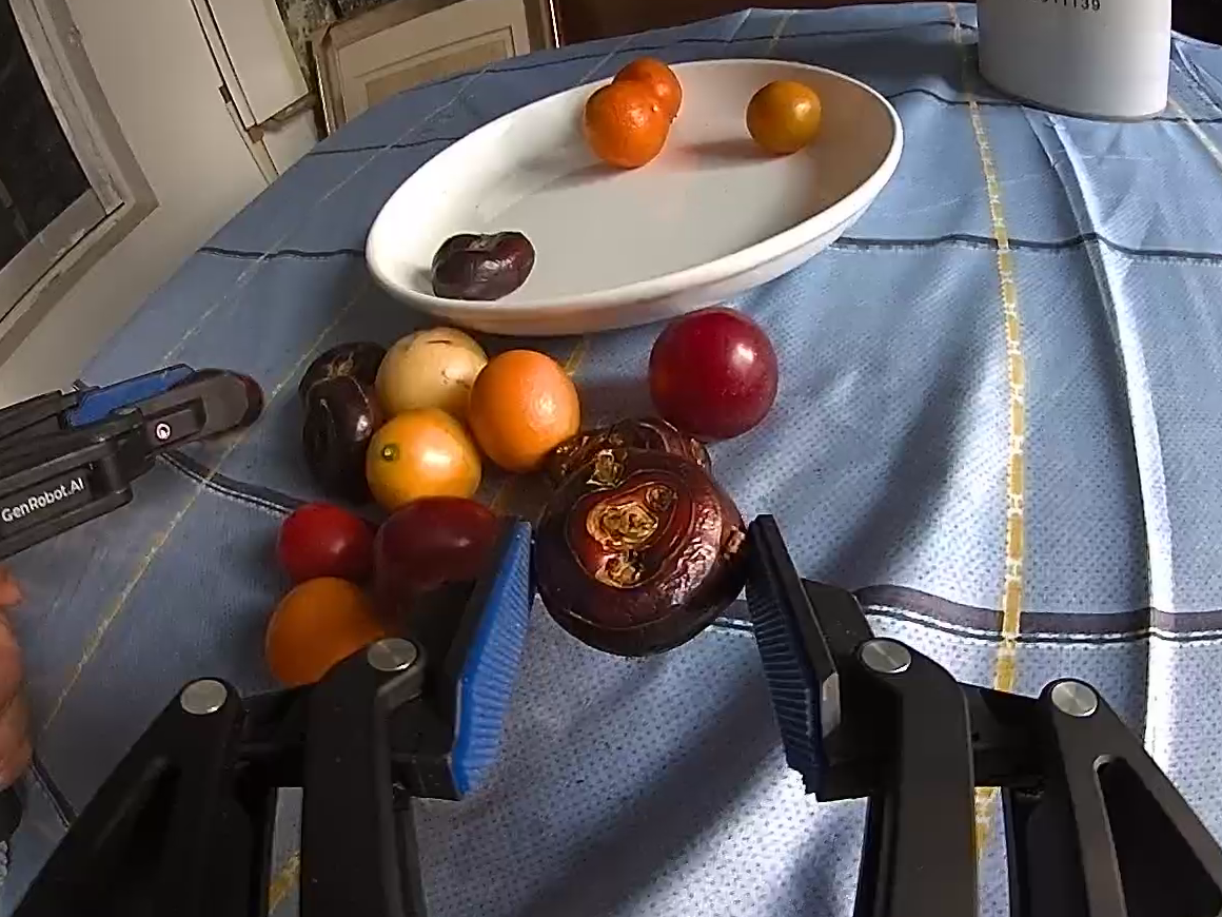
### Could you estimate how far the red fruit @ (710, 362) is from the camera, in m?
roughly 0.181 m

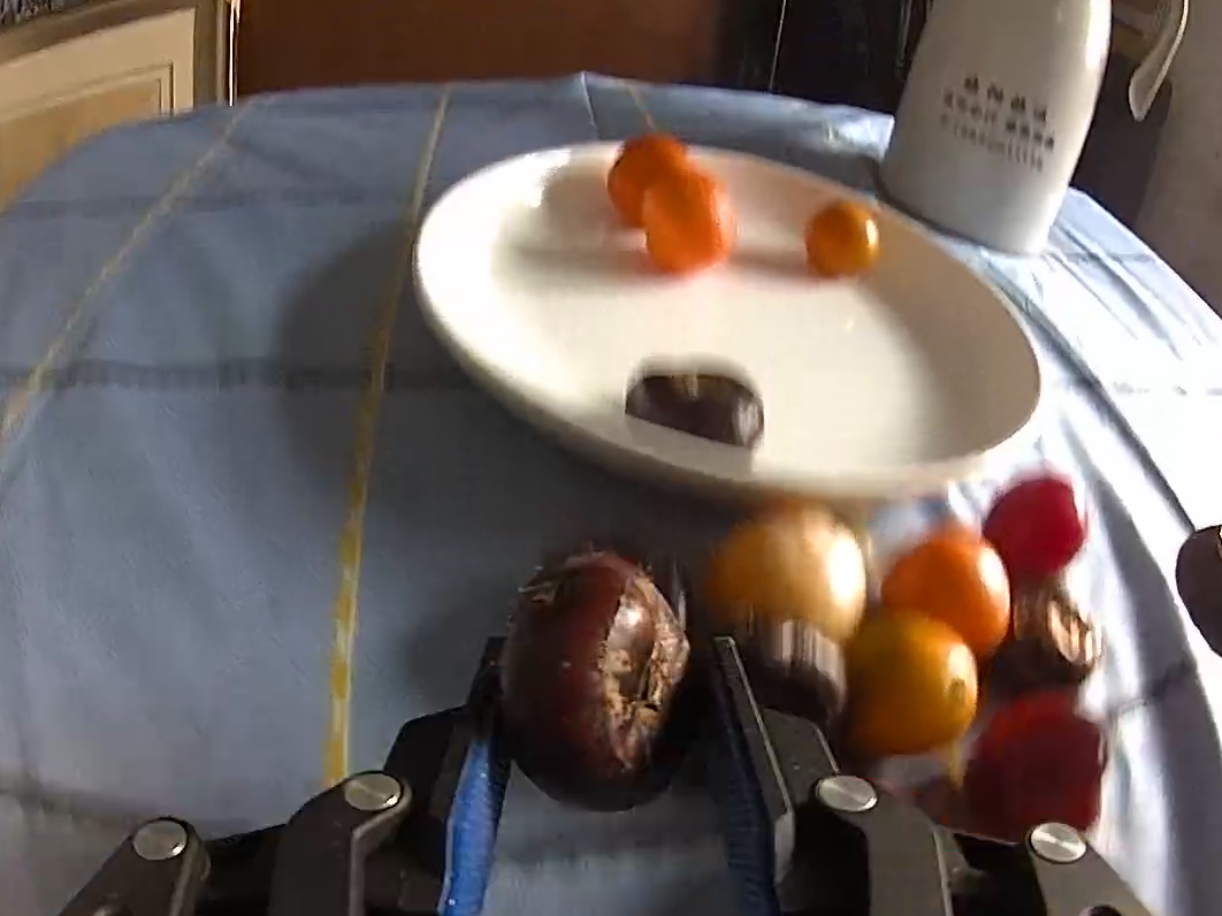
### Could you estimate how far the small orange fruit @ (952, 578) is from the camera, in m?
roughly 0.172 m

